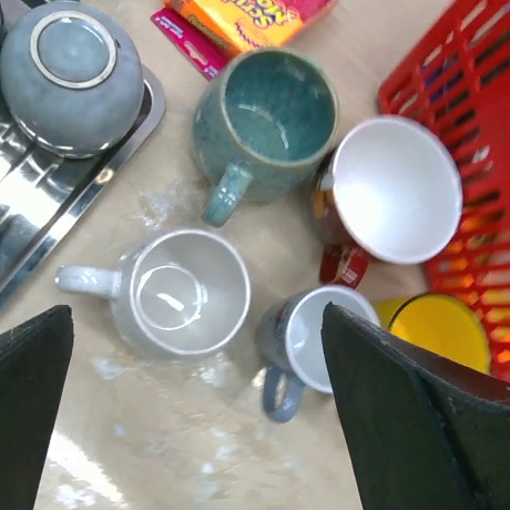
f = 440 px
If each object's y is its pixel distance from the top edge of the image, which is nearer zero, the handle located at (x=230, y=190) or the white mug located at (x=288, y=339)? the handle
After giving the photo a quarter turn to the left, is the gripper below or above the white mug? below
